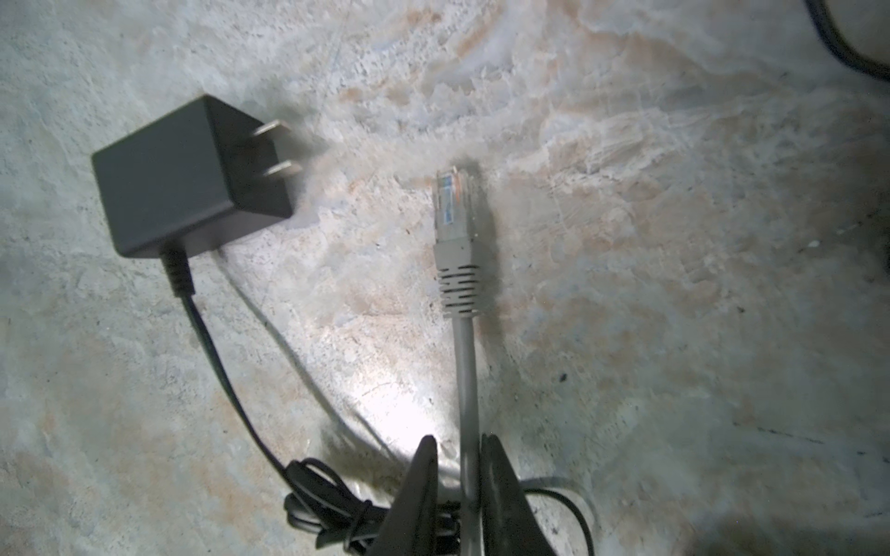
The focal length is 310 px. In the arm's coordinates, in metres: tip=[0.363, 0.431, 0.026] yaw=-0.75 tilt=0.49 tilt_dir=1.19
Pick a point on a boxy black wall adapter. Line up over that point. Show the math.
Boxy black wall adapter: at (188, 188)
Where the gripper would land: (454, 451)
Gap right in the picture ≈ -0.079 m
Gap up in the picture ≈ 0.075 m
Picture right, in the arm's axes = (cos(yaw), sin(yaw)) = (cos(-0.75), sin(-0.75)) = (0.732, -0.682)
Picture up, in the arm's axes = (-sin(yaw), cos(yaw)) = (0.682, 0.732)
Move = gap right × picture right + gap up × picture up = -0.079 × (0.732, -0.682) + 0.075 × (0.682, 0.732) = (-0.007, 0.109) m
Goal = tip + move = (0.363, 0.431) + (-0.007, 0.109) = (0.356, 0.540) m
Distance to move = √((-0.007)² + 0.109²) = 0.109 m
Lined up to begin with (within 0.02 m)? 0.109 ≥ 0.02, so no
